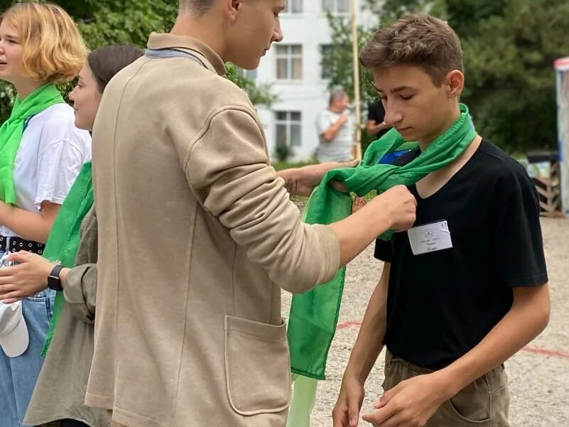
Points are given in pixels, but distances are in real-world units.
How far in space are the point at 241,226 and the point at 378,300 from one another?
0.81m

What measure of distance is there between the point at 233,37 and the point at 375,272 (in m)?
8.25

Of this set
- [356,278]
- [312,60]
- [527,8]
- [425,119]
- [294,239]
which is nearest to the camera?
[294,239]

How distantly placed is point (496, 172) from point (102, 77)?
1123 mm

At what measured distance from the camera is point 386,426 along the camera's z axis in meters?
2.14

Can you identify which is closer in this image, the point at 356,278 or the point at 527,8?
the point at 356,278

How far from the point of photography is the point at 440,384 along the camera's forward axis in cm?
213

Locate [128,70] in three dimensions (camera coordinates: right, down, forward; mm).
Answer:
(-279, -258, 1853)

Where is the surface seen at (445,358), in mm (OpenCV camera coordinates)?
(352, 316, 2238)

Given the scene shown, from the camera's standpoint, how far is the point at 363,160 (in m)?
2.36

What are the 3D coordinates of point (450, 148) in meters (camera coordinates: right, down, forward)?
(0.36, -0.14, 2.21)

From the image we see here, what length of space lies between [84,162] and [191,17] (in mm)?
1189

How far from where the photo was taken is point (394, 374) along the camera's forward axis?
2.36 metres

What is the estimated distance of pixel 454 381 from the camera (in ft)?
7.01

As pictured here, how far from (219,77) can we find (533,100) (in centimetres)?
2369

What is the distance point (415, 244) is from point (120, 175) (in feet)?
2.41

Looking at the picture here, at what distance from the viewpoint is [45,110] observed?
3.18m

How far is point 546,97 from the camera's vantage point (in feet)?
80.1

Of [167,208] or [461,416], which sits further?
[461,416]

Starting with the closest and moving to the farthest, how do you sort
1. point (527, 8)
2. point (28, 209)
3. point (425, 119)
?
point (425, 119)
point (28, 209)
point (527, 8)

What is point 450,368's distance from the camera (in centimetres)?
214

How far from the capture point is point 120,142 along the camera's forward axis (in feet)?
5.90

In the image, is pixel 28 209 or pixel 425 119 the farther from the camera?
pixel 28 209
